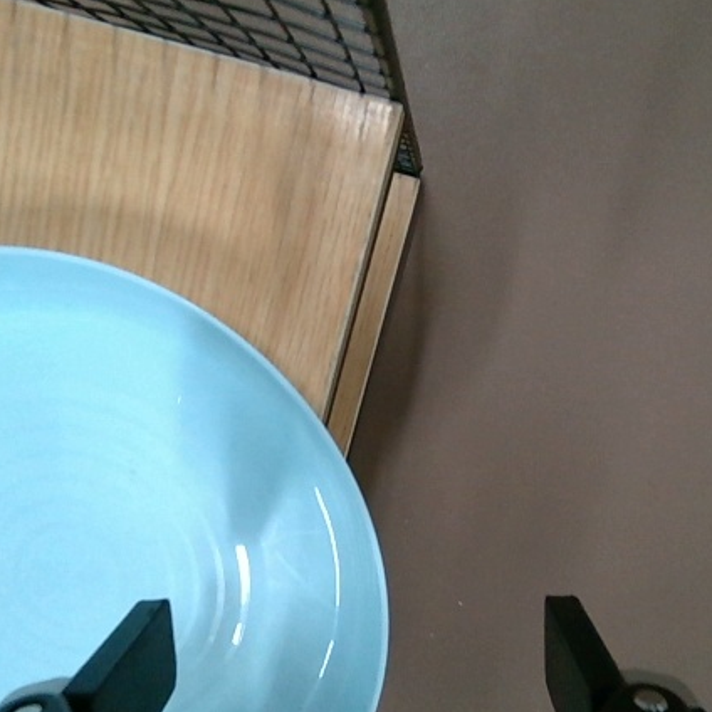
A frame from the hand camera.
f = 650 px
Question: Measure how far the pale-blue plate at (62, 506) is from the gripper's fingertips. In cm, please. Answer in JSON.
Answer: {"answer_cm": 8.8}

